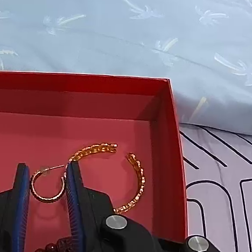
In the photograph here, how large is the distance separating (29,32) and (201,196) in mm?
212

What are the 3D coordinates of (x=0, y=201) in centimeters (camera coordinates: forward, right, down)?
(8.8, -4.4, 2.9)

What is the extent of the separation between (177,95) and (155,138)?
0.037 m

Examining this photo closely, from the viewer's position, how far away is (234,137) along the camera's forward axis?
0.229 m

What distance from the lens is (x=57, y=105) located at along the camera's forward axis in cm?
21.3

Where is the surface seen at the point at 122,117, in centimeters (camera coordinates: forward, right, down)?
(22.5, -0.3, -0.7)

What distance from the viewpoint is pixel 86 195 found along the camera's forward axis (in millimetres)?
98

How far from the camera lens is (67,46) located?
0.229 metres

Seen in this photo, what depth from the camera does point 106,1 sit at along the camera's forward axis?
0.938 ft

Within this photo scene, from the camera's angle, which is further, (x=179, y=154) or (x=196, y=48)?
(x=196, y=48)

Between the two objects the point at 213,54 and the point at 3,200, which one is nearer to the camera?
the point at 3,200

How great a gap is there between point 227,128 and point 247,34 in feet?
0.411

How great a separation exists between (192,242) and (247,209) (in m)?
0.137

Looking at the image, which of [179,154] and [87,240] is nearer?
[87,240]

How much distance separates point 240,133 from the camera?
0.229m

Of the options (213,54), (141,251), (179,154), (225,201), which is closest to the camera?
(141,251)

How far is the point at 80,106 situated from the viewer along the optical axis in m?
0.214

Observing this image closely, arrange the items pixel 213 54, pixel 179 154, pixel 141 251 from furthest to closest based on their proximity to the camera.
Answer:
pixel 213 54 → pixel 179 154 → pixel 141 251

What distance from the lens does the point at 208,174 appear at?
20.7cm

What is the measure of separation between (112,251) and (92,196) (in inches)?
1.03

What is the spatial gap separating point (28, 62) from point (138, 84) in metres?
0.094

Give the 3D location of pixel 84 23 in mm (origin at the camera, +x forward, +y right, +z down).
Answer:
(256, -38, -103)

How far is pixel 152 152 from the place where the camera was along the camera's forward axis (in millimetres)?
210
